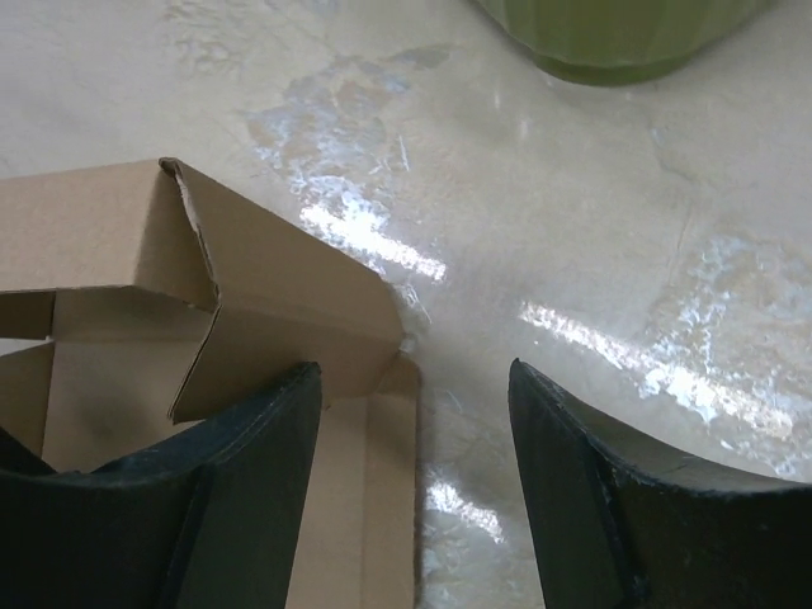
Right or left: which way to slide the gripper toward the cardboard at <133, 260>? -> Left
